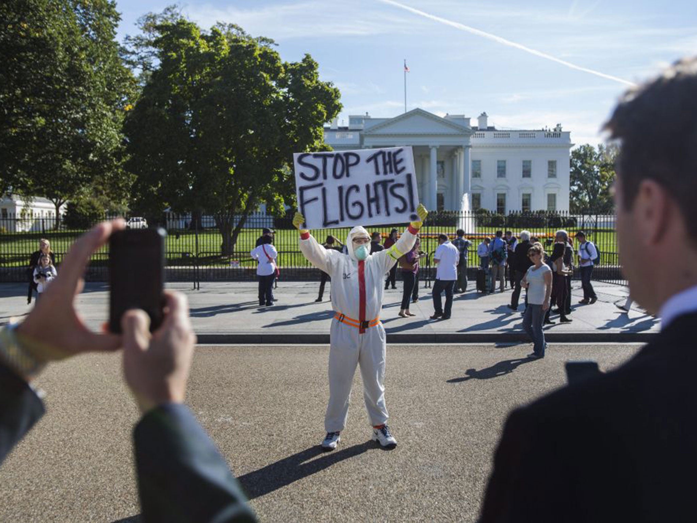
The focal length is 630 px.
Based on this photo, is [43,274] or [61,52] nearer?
[43,274]

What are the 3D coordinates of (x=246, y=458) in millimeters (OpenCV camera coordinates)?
(-870, 1671, 5348)

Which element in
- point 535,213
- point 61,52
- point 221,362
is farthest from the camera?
point 535,213

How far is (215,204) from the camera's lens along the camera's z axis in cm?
2492

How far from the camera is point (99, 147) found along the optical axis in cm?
2566

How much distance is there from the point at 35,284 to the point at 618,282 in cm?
1704

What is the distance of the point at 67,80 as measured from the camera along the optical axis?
2445 centimetres

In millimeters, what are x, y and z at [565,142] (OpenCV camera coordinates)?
(25524, -14011, 73875)

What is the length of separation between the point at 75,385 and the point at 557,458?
7923 mm

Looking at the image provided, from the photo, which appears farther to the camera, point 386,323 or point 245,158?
point 245,158

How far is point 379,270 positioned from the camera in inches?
237

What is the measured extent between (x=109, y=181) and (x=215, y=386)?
27.4 metres

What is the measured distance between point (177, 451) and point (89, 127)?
27.1 meters

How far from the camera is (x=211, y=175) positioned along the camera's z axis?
24.6 m

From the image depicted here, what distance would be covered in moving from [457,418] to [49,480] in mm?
3749

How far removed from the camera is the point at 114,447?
5.56 metres

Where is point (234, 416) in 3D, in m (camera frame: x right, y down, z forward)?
(-1.18, 1.61, 6.52)

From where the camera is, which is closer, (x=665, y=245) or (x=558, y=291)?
(x=665, y=245)

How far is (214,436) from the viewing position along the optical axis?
19.2 ft

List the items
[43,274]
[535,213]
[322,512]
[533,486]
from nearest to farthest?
1. [533,486]
2. [322,512]
3. [43,274]
4. [535,213]

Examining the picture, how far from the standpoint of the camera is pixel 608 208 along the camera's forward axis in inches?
1368

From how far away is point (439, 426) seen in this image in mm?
6172

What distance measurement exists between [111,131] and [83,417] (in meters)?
22.3
